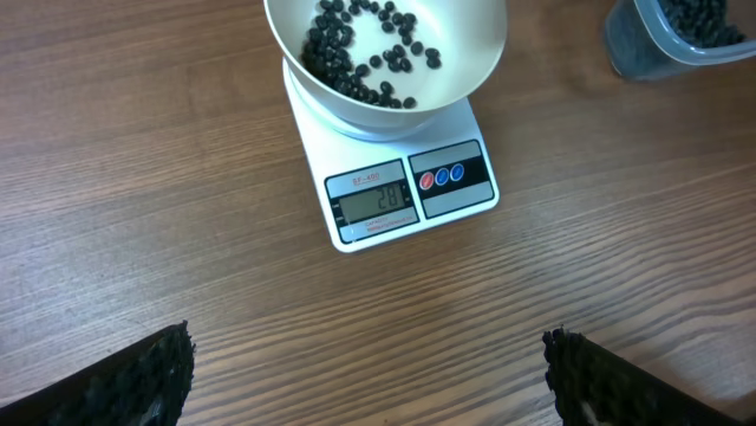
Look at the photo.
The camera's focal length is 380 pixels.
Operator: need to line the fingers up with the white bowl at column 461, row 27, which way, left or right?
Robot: right
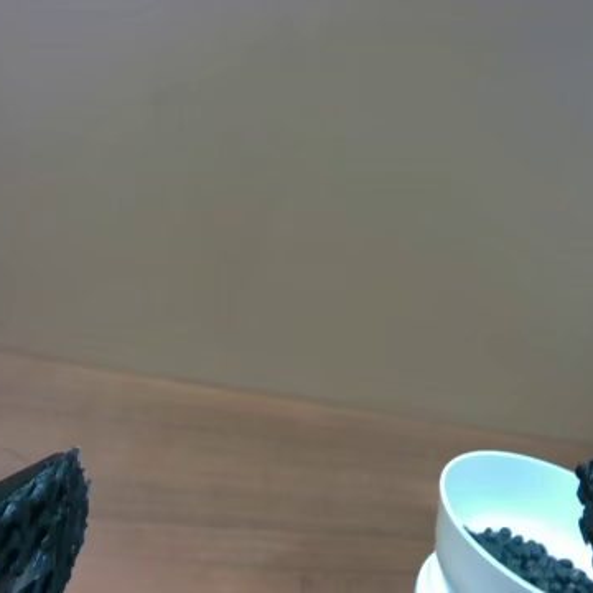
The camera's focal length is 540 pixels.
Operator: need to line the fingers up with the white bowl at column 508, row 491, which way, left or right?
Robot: right
